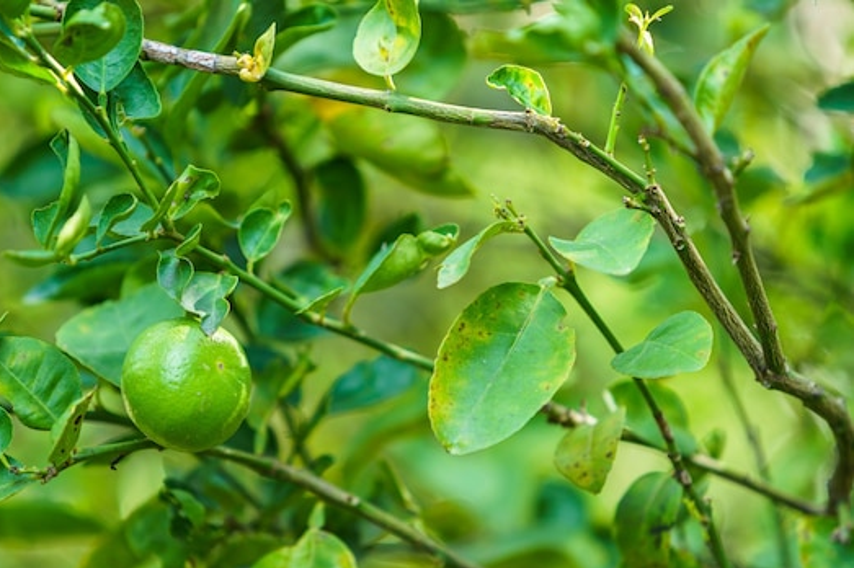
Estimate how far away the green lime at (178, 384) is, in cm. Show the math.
Edge pixels: (186, 317), (186, 451)
Physical size ≈ 4.1 cm
Apparent size = 451 − 317 = 134 px
Focal length ≈ 4540 px
Distance = focal length × physical size / apparent size = 4540 × 4.1 / 134 = 138.9 cm
